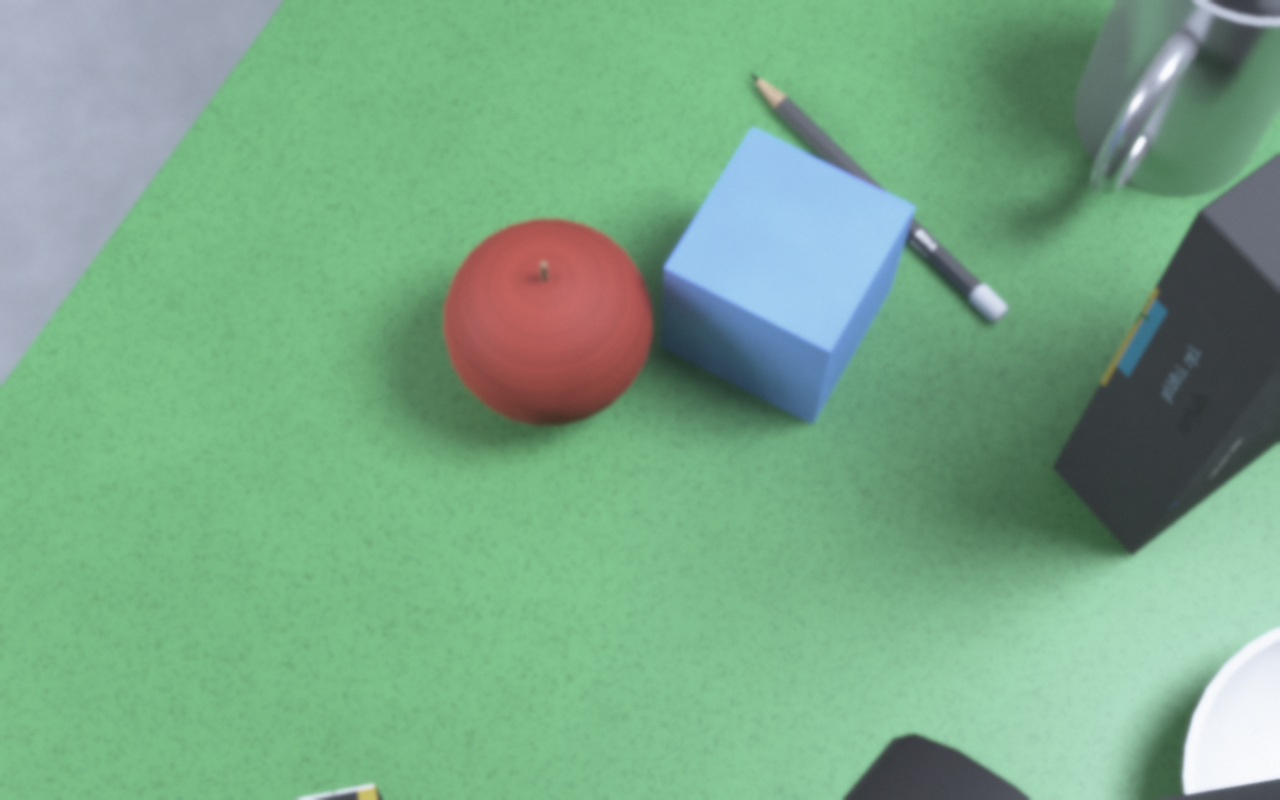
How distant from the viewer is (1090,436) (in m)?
0.625

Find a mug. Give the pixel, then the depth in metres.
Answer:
(1199,104), 0.651 metres

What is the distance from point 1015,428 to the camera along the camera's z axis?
671 mm

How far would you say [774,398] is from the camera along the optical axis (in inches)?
26.35

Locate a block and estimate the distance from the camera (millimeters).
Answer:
(782, 274), 626 millimeters

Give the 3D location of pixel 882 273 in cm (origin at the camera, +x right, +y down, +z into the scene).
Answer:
(8.1, -4.2, 64.3)

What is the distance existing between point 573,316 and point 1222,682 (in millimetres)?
235

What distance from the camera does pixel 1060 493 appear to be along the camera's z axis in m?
0.662

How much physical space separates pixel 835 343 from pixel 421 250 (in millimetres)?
167

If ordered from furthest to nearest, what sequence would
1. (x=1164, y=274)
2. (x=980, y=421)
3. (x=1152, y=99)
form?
(x=980, y=421) > (x=1152, y=99) > (x=1164, y=274)

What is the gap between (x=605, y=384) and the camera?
0.630m

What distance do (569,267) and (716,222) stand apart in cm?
5.2

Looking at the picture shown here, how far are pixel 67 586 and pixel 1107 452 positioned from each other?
34.7cm

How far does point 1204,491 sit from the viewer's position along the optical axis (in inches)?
25.05

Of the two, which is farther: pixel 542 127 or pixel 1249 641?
pixel 542 127

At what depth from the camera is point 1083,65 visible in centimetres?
73.0

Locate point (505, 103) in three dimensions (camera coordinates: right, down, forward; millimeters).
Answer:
(-50, -111, 721)

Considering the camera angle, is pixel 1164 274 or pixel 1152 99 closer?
pixel 1164 274

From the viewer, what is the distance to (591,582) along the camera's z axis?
648 millimetres
